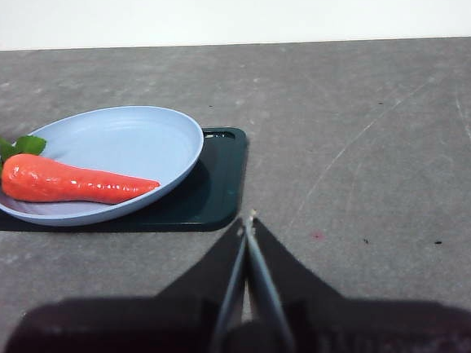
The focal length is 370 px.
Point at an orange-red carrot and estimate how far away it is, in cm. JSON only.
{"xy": [73, 187], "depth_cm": 30.7}
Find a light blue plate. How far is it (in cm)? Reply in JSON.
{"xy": [135, 136], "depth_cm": 41.5}
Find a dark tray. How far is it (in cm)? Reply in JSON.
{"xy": [217, 183], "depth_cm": 34.4}
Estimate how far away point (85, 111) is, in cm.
51.0
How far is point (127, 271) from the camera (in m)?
0.270
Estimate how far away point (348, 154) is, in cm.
37.9
